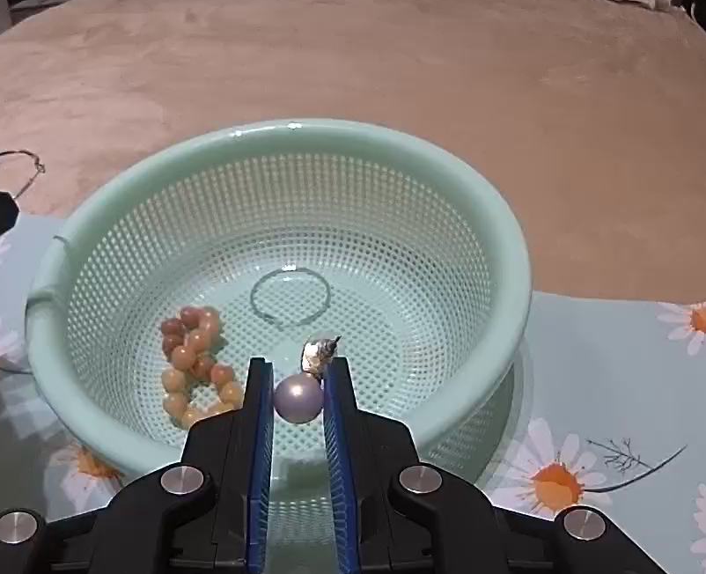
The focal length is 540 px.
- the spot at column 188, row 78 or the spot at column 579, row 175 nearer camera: The spot at column 579, row 175
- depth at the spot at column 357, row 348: 10.8in
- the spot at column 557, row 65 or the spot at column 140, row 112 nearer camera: The spot at column 140, row 112
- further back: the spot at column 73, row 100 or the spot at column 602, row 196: The spot at column 73, row 100
